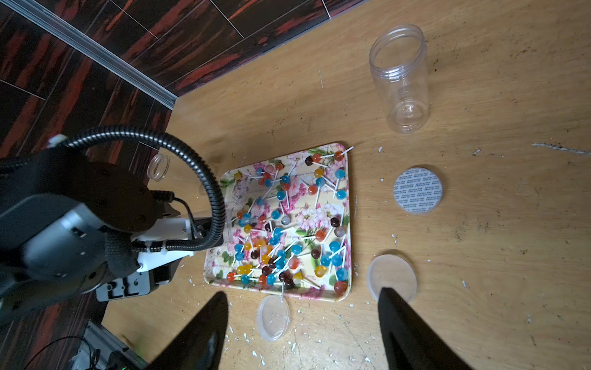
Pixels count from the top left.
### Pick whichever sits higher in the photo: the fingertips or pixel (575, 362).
The fingertips are higher in the photo.

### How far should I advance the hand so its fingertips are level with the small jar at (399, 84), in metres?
About 0.170 m along the axis.

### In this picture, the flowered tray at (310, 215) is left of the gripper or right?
The flowered tray at (310, 215)? right.

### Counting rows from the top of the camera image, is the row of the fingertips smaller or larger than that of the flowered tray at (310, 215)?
The row number is larger for the fingertips.

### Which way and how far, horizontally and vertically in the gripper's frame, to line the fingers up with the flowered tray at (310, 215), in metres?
Go 0.016 m right and 0.100 m down.

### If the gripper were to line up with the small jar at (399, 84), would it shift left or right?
Right.

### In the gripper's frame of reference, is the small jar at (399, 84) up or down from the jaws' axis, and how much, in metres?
Shift 0.078 m up.

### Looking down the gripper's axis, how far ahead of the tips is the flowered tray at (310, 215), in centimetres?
Still 21.0 cm.

